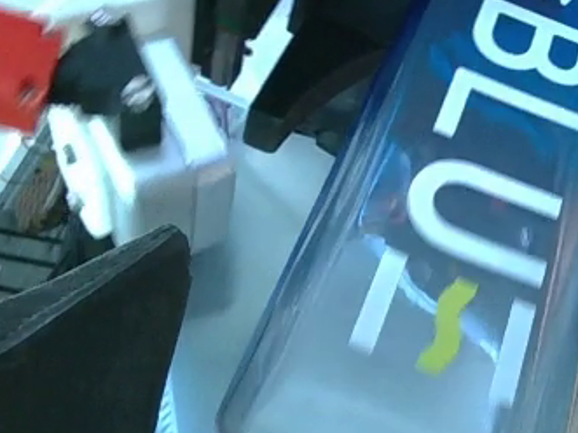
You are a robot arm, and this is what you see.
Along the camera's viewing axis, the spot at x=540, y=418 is 129 mm out.
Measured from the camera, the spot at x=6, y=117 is 147 mm away.
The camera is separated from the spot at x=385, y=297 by 140 mm.
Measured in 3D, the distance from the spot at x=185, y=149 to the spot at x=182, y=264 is 22 mm.
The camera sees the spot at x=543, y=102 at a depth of 160 mm.
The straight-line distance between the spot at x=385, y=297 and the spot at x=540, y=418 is 35 mm.
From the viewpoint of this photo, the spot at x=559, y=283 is 141 mm away.
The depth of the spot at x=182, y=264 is 153 mm.
